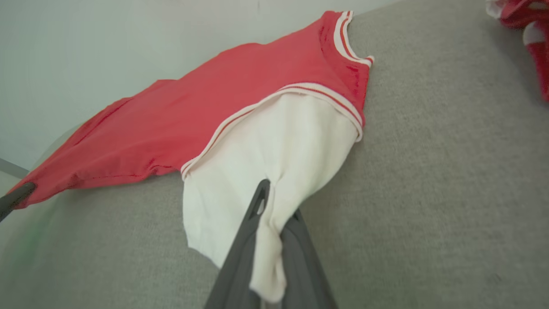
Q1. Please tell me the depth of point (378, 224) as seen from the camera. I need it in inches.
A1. 5.6

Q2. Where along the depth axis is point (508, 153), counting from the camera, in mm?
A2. 134

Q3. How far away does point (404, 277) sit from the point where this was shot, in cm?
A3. 12.3

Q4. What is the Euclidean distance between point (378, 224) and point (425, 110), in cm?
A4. 10.2

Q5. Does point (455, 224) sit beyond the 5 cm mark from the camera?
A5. Yes

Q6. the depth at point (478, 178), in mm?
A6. 133

